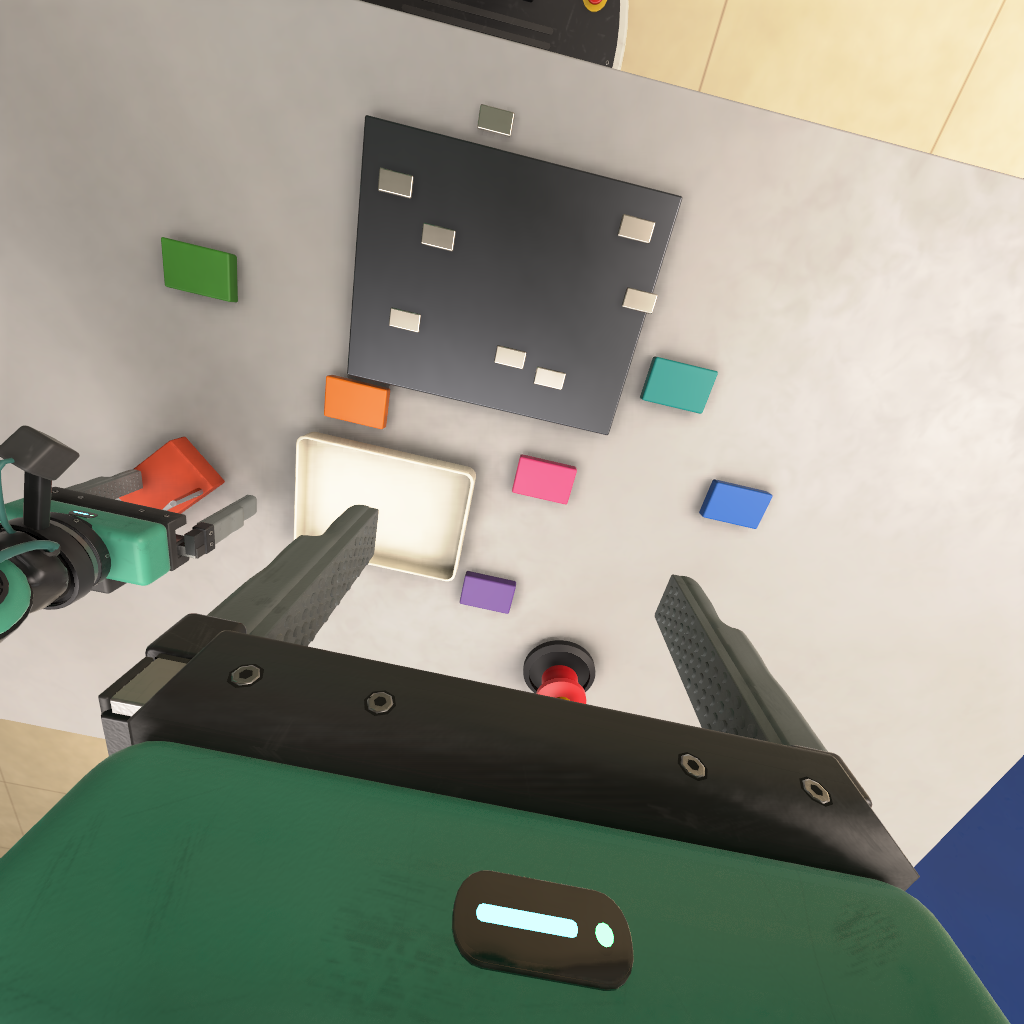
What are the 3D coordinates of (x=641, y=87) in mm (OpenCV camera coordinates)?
(100, -327, 332)

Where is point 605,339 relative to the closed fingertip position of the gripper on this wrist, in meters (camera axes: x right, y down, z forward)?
(0.081, -0.176, 0.225)

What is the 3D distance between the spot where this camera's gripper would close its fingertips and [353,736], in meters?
0.11

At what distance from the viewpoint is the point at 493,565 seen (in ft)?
1.63

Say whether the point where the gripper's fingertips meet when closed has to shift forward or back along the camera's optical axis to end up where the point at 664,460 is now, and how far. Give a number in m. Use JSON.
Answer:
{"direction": "forward", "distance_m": 0.278}

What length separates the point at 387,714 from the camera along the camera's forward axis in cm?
6.5

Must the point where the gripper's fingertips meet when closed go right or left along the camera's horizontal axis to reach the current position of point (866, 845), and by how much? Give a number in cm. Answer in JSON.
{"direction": "right", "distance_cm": 4.8}

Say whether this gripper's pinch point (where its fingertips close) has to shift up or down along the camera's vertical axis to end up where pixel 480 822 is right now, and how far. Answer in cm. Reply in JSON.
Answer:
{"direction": "down", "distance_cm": 1.9}

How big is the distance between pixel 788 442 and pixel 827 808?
44.2 centimetres

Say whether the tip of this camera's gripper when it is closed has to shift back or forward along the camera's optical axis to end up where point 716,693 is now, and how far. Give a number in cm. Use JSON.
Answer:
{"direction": "back", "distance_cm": 4.7}

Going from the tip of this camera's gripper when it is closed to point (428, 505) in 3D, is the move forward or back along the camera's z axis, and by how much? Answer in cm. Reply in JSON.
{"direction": "forward", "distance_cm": 30.6}

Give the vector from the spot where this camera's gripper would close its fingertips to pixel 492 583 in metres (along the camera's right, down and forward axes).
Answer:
(-0.026, 0.062, 0.329)

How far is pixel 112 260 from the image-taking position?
0.40 metres

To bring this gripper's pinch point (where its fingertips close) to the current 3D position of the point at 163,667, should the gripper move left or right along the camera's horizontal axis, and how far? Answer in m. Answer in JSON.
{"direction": "left", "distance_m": 0.065}

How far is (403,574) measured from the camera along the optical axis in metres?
0.51

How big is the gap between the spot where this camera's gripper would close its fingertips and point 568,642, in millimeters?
393

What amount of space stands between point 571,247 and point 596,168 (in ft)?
0.20

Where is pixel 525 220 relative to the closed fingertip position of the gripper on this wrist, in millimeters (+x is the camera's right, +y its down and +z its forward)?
(8, -262, 194)

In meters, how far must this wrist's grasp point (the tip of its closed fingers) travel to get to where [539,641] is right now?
0.40

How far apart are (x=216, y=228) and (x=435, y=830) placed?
1.664 feet
